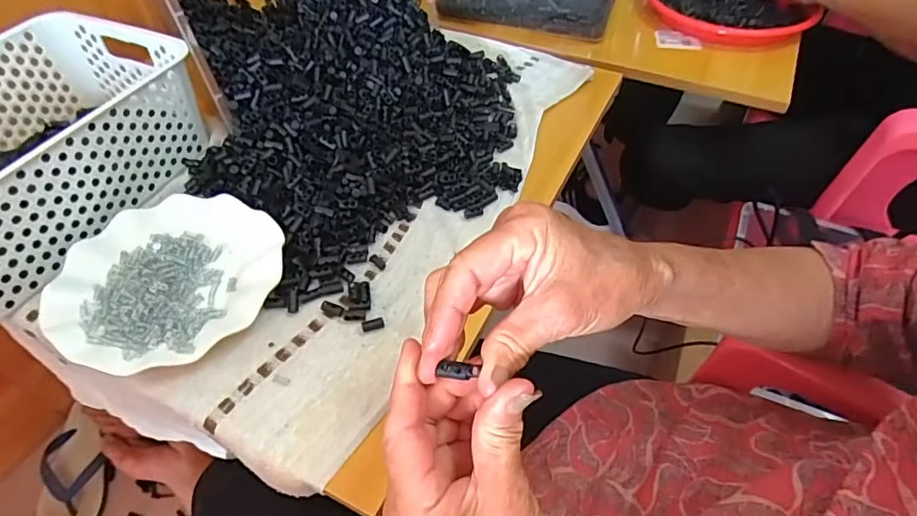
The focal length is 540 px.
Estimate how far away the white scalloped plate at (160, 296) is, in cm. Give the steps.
Edge pixels: (58, 352), (267, 214)
Actual span ≈ 21.5 cm
Span in the image = √((267 − 58)² + (352 − 214)²) = 250 px
Distance from the camera = focal length × actual span / span in the image = 540 × 21.5 / 250 = 46.4 cm
